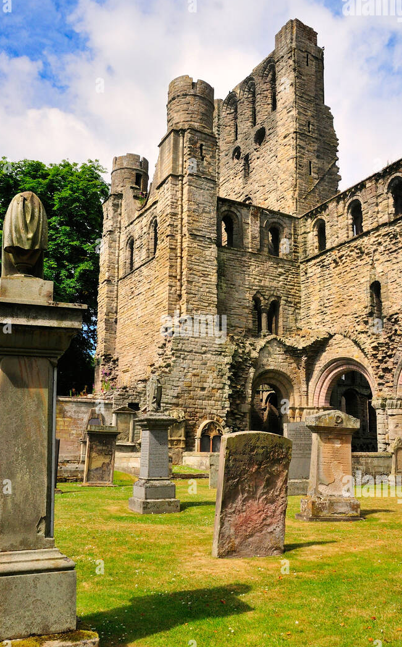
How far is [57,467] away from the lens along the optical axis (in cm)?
1194

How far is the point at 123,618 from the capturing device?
4040 millimetres

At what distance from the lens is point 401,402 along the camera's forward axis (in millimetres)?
19182

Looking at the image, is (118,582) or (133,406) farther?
(133,406)

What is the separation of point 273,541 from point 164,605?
8.16ft

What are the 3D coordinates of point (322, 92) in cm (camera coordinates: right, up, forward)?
(682, 1301, 3045)

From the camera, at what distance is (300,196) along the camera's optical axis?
27949 millimetres

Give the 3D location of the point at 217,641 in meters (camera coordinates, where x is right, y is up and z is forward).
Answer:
(0.12, -2.29, 3.62)

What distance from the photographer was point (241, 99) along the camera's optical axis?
33822mm

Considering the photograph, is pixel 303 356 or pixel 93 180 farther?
pixel 93 180

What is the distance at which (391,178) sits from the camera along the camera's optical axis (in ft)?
71.4

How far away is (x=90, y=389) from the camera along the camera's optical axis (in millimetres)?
31577

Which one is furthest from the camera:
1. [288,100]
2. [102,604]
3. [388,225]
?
[288,100]

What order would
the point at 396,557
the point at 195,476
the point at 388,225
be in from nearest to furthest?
the point at 396,557 < the point at 195,476 < the point at 388,225

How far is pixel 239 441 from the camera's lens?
6.51 meters

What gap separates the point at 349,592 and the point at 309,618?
2.85 ft

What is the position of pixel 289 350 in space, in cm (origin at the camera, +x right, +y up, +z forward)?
(411, -127, 2436)

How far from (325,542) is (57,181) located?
28.5 meters

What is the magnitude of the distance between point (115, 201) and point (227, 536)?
25.6 m

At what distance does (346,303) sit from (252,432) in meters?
17.6

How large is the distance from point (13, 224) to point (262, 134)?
30889 millimetres

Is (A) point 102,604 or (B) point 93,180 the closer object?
(A) point 102,604

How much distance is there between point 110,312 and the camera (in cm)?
2805
